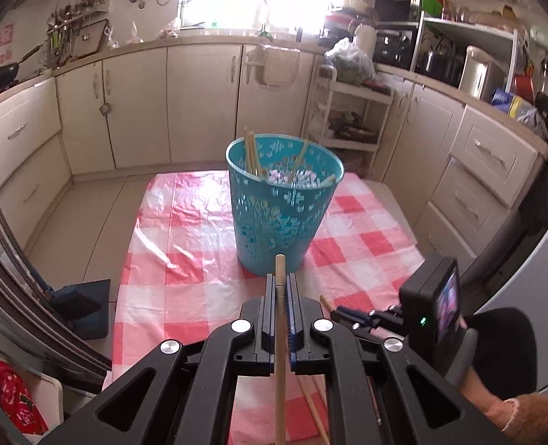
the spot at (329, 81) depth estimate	0.853 metres
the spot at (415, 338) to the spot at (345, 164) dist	1.170 metres
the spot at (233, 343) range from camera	0.071 metres
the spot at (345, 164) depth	1.190 metres
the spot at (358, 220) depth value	0.433 metres
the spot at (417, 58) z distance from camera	0.845 metres
